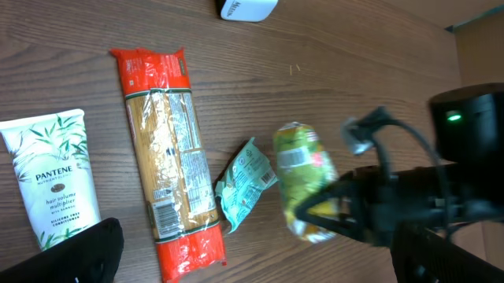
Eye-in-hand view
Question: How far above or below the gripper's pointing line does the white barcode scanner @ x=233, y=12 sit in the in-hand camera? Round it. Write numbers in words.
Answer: Up by eight centimetres

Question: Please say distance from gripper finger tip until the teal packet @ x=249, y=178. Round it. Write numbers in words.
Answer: Twenty-eight centimetres

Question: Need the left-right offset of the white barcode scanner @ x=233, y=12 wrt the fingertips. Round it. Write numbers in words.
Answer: Left by three centimetres

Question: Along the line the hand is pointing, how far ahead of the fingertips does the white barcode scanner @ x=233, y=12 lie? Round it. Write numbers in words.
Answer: Thirty-eight centimetres

